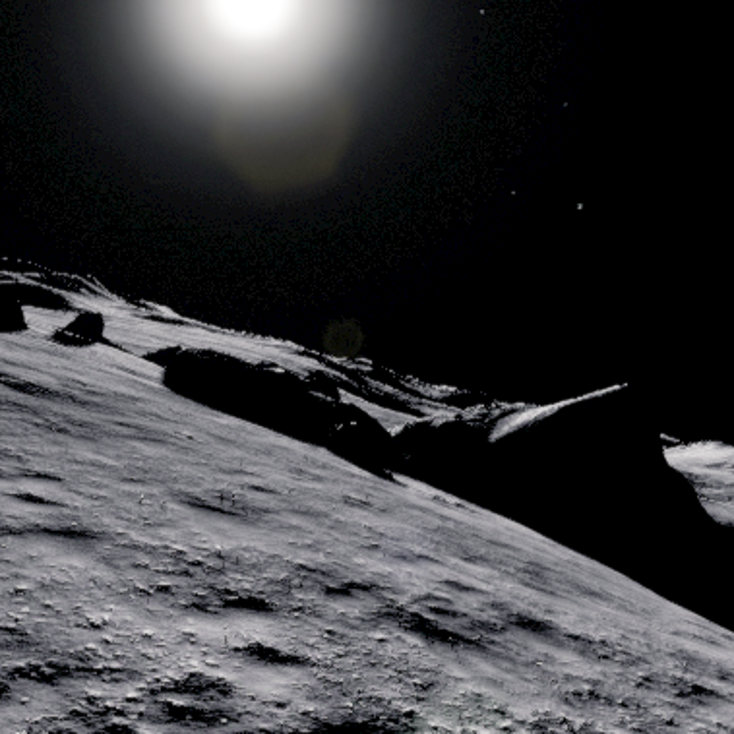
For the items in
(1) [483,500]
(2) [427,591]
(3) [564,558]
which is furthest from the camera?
(1) [483,500]

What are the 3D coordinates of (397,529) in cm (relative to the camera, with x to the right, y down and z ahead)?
(56, 303, 1098)

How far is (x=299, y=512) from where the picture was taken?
33.5 feet

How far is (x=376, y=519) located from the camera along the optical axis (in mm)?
11259

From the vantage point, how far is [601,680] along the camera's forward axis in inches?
267

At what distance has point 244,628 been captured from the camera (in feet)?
18.7

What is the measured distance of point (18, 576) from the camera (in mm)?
5537

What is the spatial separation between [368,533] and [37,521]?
5.02 m

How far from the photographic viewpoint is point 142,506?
8.42 m

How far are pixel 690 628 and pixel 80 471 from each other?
37.4 feet

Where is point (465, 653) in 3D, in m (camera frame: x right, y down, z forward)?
(1.09, 3.20, 6.51)

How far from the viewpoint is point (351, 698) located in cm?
495

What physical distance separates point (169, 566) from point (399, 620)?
269cm

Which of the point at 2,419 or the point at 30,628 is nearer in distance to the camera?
the point at 30,628

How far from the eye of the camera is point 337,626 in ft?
20.7

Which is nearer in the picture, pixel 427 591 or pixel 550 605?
pixel 427 591

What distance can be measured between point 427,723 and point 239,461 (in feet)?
28.5

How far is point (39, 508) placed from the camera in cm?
736

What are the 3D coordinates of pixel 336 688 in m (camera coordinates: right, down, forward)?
(-0.27, 2.79, 5.04)

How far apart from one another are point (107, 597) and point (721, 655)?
32.3 feet

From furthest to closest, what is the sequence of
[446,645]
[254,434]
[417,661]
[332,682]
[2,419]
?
[254,434], [2,419], [446,645], [417,661], [332,682]

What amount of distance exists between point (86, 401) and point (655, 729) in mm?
13276

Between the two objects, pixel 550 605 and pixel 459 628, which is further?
pixel 550 605
